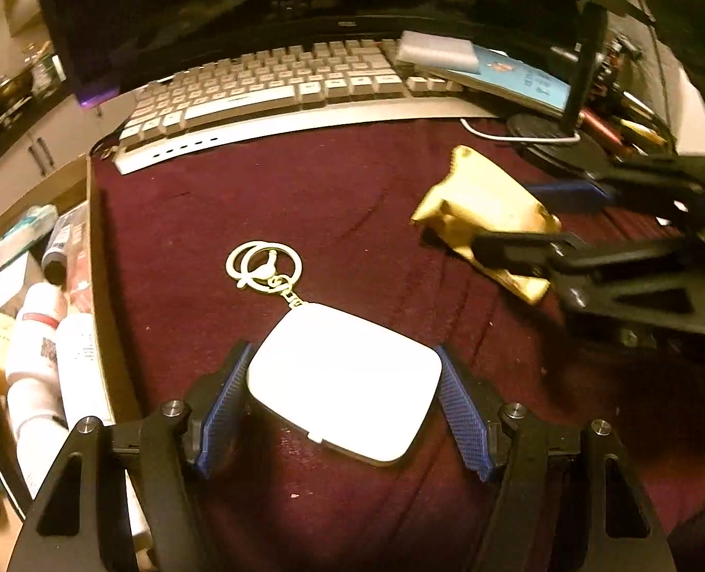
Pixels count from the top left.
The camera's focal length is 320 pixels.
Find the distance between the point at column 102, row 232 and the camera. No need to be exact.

approximately 7 in

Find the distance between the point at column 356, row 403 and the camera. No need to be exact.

approximately 4 in

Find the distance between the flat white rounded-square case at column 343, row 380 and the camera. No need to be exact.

approximately 4 in

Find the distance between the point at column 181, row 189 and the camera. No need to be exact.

approximately 8 in

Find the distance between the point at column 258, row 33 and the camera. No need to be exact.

approximately 10 in

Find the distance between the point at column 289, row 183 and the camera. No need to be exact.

approximately 8 in

